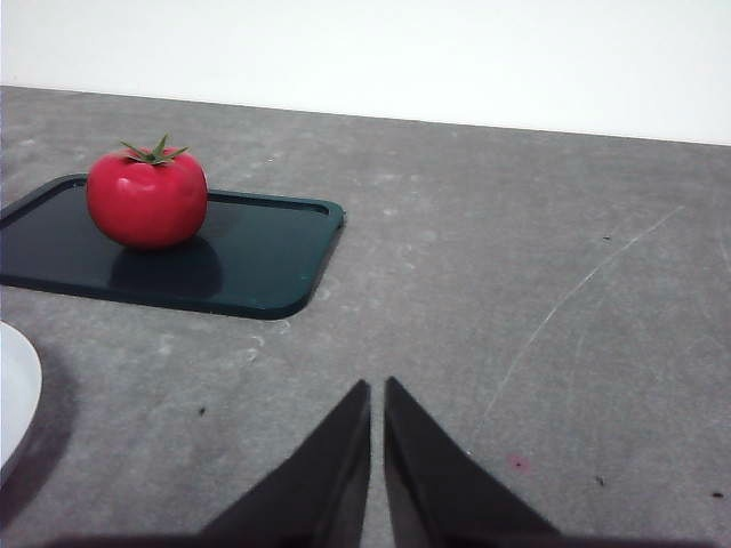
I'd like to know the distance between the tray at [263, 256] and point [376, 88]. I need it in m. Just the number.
0.384
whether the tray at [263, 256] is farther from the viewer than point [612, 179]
No
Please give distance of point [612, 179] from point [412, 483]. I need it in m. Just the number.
0.538
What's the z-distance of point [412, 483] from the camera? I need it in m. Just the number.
0.082
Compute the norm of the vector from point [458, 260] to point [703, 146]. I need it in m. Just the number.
0.454
